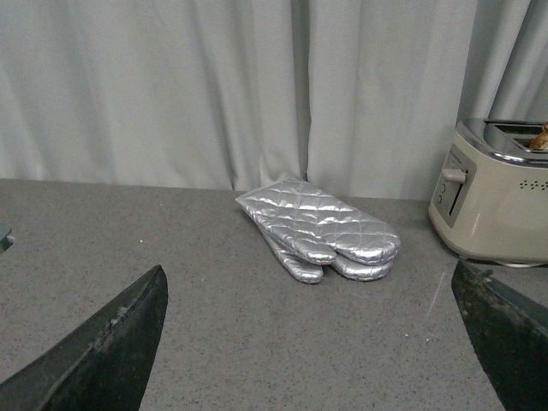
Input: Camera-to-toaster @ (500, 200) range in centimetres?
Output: 46.6 centimeters
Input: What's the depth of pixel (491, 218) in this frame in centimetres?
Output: 48.2 centimeters
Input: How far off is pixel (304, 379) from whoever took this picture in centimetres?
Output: 36.5 centimeters
